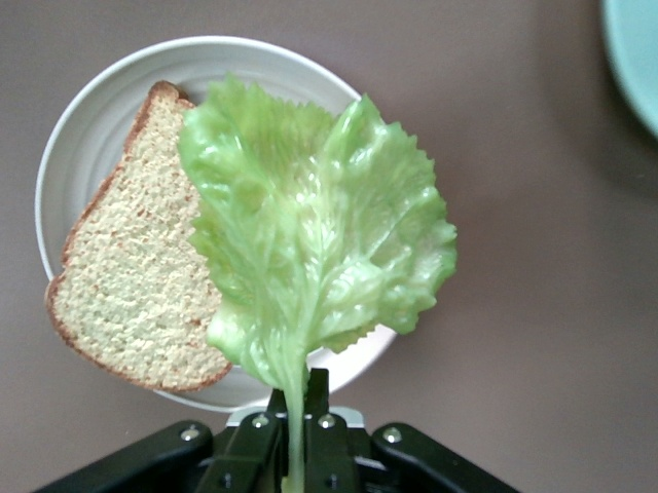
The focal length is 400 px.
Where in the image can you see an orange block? Orange block not visible
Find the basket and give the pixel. Not in frame
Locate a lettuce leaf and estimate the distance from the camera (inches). (314, 236), 4.9 inches
